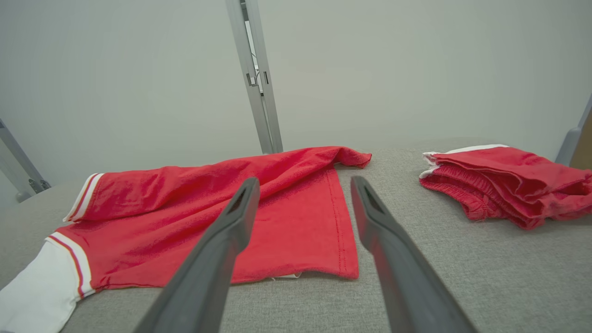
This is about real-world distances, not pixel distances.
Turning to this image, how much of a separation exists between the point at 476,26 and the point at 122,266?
87.7 centimetres

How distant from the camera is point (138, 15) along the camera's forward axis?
0.621 metres

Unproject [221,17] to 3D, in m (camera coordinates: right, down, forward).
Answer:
(-0.197, -0.397, 0.610)

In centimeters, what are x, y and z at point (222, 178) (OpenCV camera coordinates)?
(-10.4, 2.0, 33.4)

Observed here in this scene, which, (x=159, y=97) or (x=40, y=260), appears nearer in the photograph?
(x=40, y=260)

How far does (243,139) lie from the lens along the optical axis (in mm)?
776

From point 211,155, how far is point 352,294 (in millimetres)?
722

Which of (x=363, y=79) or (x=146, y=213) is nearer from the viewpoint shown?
(x=146, y=213)

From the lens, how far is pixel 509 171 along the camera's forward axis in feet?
0.693

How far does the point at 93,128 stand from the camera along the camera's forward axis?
0.802 meters

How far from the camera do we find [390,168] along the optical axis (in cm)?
36.2

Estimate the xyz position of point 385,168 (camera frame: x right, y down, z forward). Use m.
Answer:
(0.146, 0.006, 0.364)

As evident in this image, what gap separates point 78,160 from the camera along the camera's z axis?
2.864ft

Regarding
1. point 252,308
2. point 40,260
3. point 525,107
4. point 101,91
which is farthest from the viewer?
point 101,91

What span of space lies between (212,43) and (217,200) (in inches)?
20.66

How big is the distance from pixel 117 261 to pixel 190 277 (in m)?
0.266

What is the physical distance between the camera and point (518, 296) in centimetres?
17.5

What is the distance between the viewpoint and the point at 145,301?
0.218m

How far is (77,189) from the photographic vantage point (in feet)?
1.553

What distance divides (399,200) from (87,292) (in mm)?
368

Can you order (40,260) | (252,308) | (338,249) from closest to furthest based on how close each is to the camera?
1. (252,308)
2. (338,249)
3. (40,260)

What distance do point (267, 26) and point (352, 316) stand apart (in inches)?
26.28

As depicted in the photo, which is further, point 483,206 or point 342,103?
point 342,103
